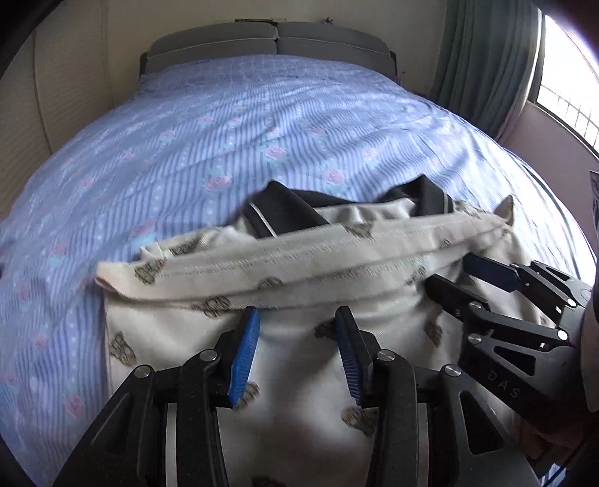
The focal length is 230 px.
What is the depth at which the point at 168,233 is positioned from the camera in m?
0.138

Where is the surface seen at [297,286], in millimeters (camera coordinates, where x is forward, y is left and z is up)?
(120, -1, -17)

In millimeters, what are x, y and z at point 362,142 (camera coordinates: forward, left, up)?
(240, -77, 132)

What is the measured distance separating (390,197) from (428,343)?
0.383 feet

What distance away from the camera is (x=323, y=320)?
11.7 centimetres

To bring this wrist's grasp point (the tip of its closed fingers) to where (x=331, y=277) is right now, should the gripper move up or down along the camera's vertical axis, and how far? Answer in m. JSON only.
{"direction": "up", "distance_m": 0.022}

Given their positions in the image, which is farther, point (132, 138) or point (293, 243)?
point (132, 138)

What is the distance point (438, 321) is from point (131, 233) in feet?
0.721

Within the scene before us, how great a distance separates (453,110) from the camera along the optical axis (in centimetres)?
138.0

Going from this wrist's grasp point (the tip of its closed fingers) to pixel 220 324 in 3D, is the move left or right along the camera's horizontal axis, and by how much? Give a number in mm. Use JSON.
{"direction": "left", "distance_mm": 39}

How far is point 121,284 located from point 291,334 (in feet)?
0.337

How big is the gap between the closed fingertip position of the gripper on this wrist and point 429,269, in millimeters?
92

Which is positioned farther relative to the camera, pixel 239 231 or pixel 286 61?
pixel 286 61

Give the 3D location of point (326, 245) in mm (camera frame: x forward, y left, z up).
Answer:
(125, -16, 5)

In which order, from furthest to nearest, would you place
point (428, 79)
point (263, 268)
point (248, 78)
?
point (428, 79) → point (248, 78) → point (263, 268)

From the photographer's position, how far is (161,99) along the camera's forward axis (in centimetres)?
50.0

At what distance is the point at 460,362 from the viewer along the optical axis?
0.266ft

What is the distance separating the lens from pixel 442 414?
4.7cm

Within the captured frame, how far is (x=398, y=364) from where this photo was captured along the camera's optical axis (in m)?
0.068

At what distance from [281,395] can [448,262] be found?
0.461 ft

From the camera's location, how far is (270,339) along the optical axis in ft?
0.363

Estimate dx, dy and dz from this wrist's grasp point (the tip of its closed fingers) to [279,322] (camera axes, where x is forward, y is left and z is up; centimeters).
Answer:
(-1.5, 0.8, 0.0)

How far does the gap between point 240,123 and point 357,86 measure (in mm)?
620

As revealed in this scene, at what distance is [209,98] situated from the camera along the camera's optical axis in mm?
401

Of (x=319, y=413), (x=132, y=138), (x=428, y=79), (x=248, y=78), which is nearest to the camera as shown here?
(x=319, y=413)

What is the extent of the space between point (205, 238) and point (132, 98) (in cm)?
121.5

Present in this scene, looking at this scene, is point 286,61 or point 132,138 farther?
point 286,61
